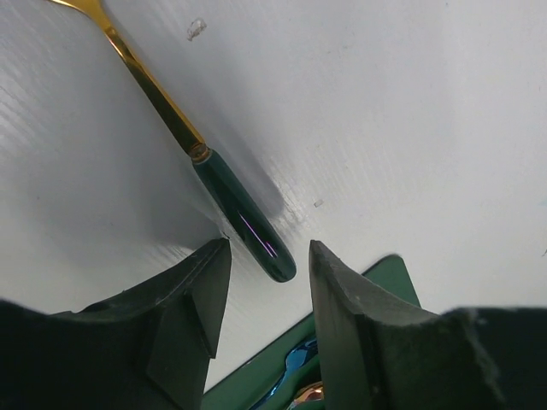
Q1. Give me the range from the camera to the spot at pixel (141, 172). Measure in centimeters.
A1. 11.9 cm or so.

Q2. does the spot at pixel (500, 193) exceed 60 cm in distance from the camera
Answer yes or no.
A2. No.

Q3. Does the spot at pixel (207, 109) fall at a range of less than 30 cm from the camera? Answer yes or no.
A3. Yes.

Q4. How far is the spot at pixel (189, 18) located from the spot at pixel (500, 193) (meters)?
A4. 0.223 m or so.

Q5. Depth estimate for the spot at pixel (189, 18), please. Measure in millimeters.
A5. Roughly 101 mm from the viewpoint.

